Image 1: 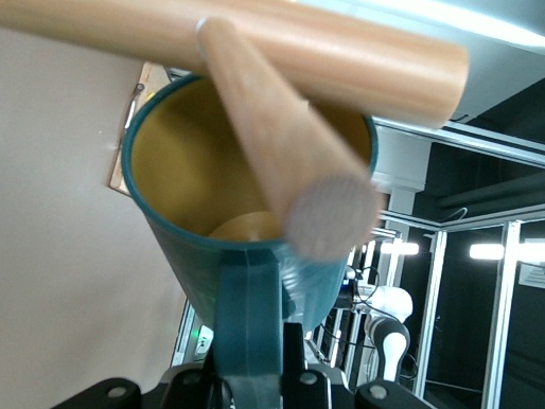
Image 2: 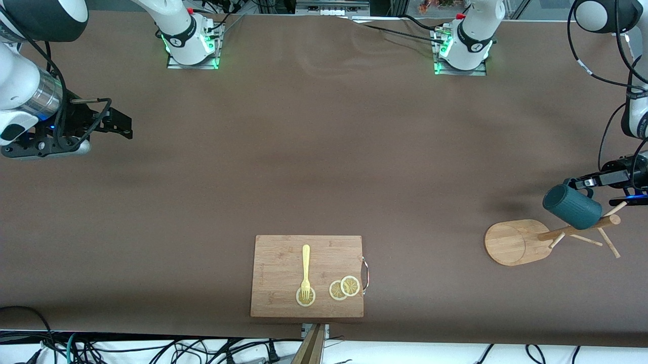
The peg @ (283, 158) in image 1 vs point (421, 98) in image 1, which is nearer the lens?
The peg @ (283, 158) in image 1

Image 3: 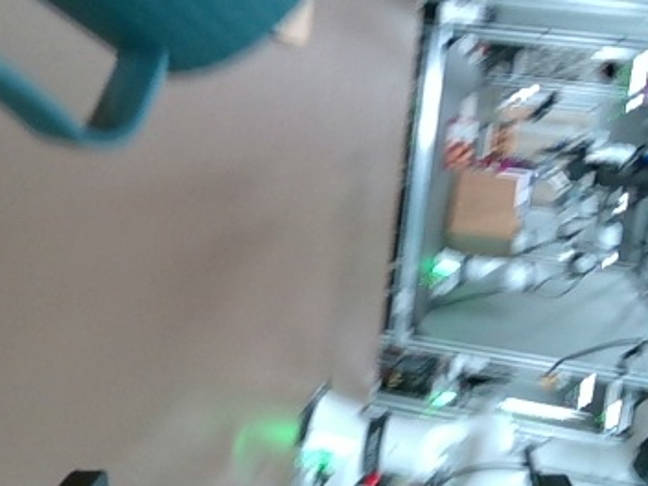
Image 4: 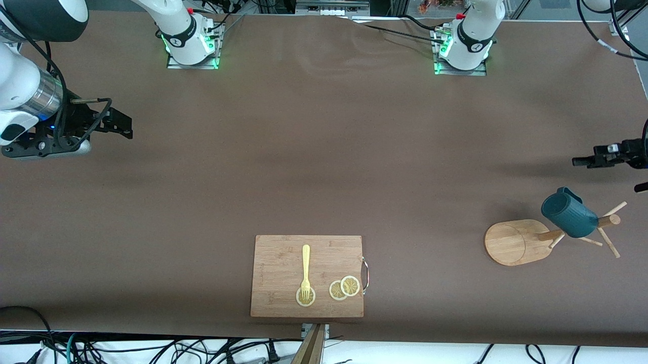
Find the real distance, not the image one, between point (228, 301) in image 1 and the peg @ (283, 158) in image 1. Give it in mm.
47 mm

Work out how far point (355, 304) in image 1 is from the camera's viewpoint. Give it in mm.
1207 mm

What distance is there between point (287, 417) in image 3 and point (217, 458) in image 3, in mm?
313 mm

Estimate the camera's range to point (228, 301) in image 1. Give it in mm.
102 mm

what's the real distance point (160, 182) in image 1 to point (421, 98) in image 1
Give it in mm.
82 mm

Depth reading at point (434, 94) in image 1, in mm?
98 mm

